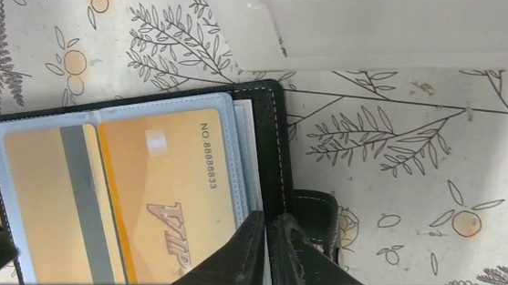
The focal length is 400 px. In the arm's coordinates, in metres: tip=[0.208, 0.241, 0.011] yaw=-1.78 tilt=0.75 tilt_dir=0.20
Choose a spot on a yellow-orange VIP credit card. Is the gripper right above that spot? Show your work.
Yellow-orange VIP credit card: pixel (162, 150)
Going straight down, the gripper lands at: (270, 222)
Gap right in the picture ≈ -0.042 m
Gap up in the picture ≈ 0.027 m
Picture right, in the arm's axes = (cos(yaw), sin(yaw)) = (cos(-1.78), sin(-1.78)) = (-0.208, -0.978)
Picture up, in the arm's axes = (-sin(yaw), cos(yaw)) = (0.978, -0.208)
Move = gap right * picture right + gap up * picture up = -0.042 * (-0.208, -0.978) + 0.027 * (0.978, -0.208) = (0.035, 0.035) m
Target = tip + move = (0.208, 0.241) + (0.035, 0.035) = (0.243, 0.276) m
Distance to move = sqrt(0.035^2 + 0.035^2) = 0.049 m
Lined up (within 0.02 m)? 0.049 >= 0.02, so no
